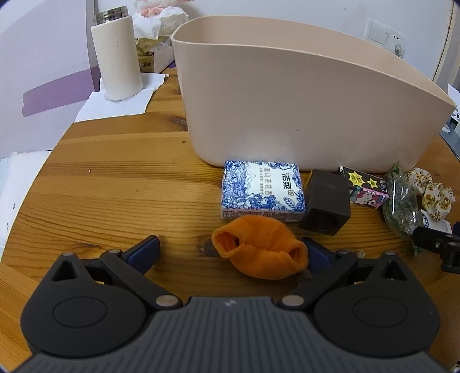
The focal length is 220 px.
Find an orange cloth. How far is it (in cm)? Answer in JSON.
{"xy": [262, 251], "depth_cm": 13.1}
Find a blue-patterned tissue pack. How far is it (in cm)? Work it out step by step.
Pixel: (262, 190)
Edge pixels: (221, 189), (303, 193)
Apparent span = √((303 − 221)² + (193 − 189)²) = 82 px
Real span ≈ 6.4 cm
Distance = focal length × real span / apparent span = 220 × 6.4 / 82 = 17.2 cm
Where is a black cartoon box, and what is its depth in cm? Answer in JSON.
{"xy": [365, 188], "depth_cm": 16.6}
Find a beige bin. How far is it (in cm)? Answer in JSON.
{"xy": [302, 109], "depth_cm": 13.5}
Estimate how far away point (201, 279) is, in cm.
14.0
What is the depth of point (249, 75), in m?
0.116
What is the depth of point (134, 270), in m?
0.077
